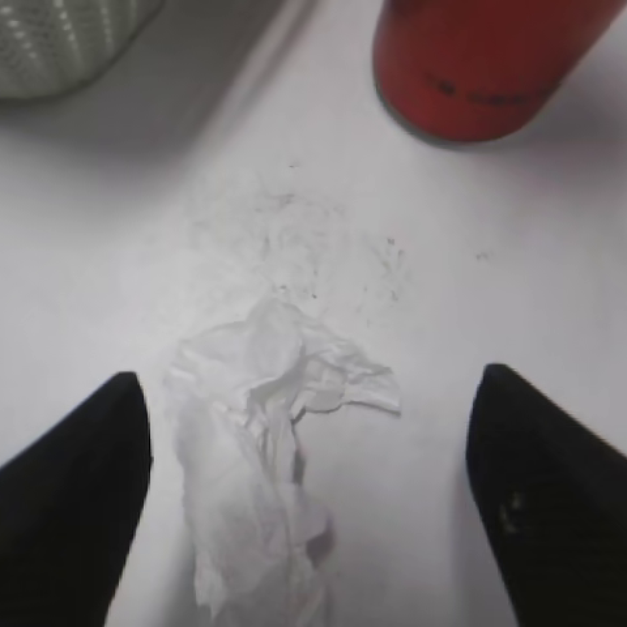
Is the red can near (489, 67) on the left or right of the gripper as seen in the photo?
I'd say right.
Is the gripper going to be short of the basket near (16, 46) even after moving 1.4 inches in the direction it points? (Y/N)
Y.
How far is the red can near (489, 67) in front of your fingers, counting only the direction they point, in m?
About 0.053 meters, forward only.
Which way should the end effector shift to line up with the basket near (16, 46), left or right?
Left, I think.
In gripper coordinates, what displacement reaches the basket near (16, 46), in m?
Go 0.062 meters left, 0.063 meters up and 0.049 meters forward.
